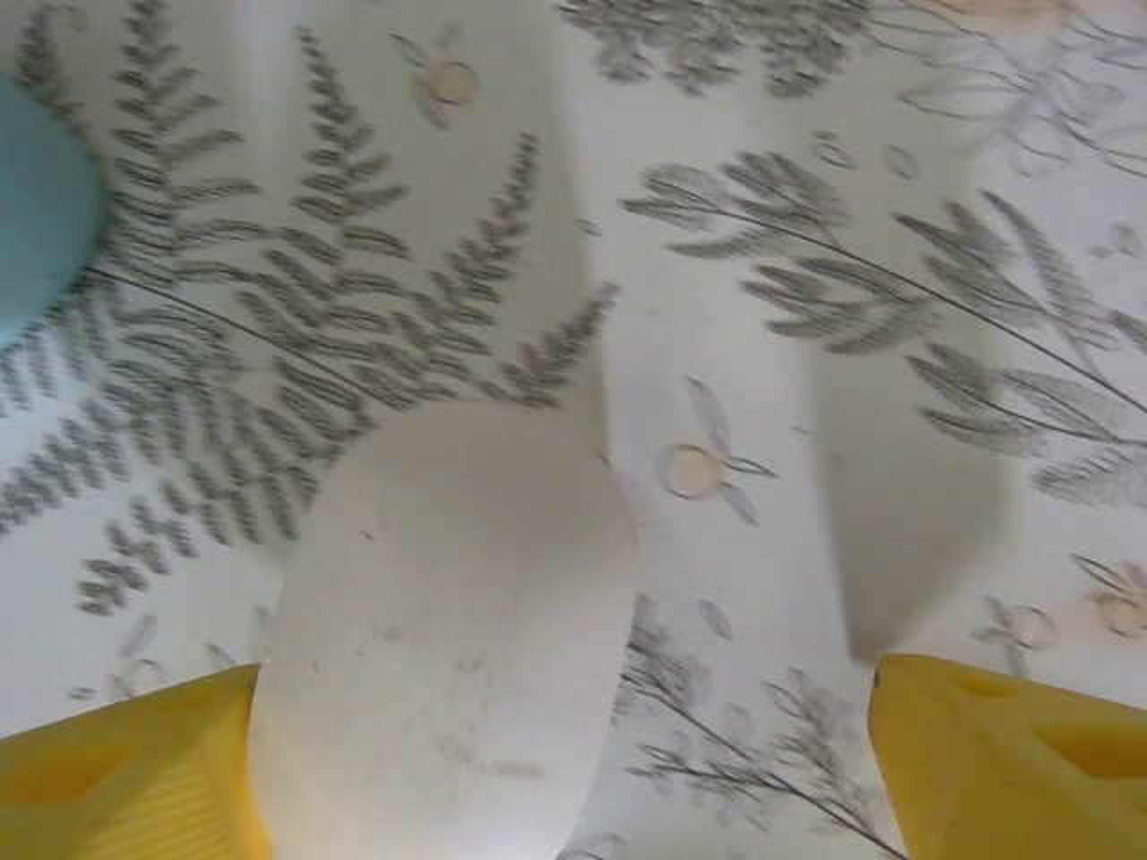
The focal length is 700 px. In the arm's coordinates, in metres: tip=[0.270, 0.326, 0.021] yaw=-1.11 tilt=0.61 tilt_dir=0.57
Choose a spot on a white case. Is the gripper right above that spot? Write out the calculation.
White case: at (448, 629)
Where the gripper would land: (587, 696)
Error right in the image: about -0.016 m
Error up in the image: about 0.010 m
Image right, in the arm's axes = (cos(yaw), sin(yaw)) = (cos(-1.11), sin(-1.11)) = (0.445, -0.896)
Image up, in the arm's axes = (-sin(yaw), cos(yaw)) = (0.896, 0.445)
Move = error right * image right + error up * image up = -0.016 * (0.445, -0.896) + 0.010 * (0.896, 0.445) = (0.002, 0.019) m
Target = tip + move = (0.270, 0.326) + (0.002, 0.019) = (0.272, 0.345) m
Distance to move = sqrt(0.002^2 + 0.019^2) = 0.019 m
Lined up (within 0.02 m)? 0.019 < 0.02, so yes
